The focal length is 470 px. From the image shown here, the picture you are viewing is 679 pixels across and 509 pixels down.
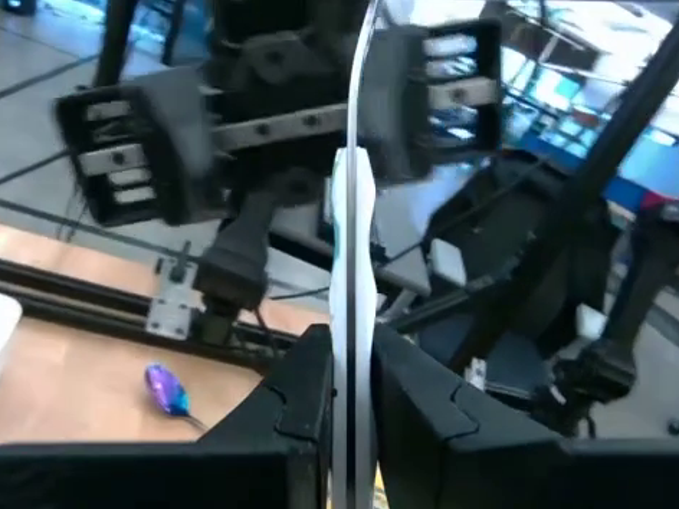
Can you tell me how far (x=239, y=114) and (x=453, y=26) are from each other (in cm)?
9.3

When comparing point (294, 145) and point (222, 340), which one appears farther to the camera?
point (222, 340)

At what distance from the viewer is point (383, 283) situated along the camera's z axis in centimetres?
93.0

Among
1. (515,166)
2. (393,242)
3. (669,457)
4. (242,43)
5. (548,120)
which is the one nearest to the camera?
(669,457)

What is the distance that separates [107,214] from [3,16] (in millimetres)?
6207

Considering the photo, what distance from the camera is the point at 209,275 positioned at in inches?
21.77

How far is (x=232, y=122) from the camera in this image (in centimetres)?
19.5

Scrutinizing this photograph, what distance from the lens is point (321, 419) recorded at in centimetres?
6.4

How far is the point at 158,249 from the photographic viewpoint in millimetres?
2424

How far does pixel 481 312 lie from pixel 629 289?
0.285m

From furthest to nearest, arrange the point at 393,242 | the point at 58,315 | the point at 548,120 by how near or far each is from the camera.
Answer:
the point at 548,120 > the point at 393,242 > the point at 58,315

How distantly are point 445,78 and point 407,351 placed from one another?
0.475ft

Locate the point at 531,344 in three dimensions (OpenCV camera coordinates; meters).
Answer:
(0.741, 0.350, 1.876)

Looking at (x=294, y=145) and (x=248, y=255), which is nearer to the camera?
(x=294, y=145)

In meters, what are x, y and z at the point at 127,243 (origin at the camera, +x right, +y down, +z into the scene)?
(-1.106, -0.056, 2.336)

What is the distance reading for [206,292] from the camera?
0.577 metres

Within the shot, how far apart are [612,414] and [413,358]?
339.0 centimetres

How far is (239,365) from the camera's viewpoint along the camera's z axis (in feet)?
1.996

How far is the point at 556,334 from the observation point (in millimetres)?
1839

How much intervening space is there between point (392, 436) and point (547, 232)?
0.580m

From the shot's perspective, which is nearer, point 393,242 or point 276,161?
point 276,161

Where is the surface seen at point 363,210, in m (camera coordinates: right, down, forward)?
(0.005, -0.010, 0.103)

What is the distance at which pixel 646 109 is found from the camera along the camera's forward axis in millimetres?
544
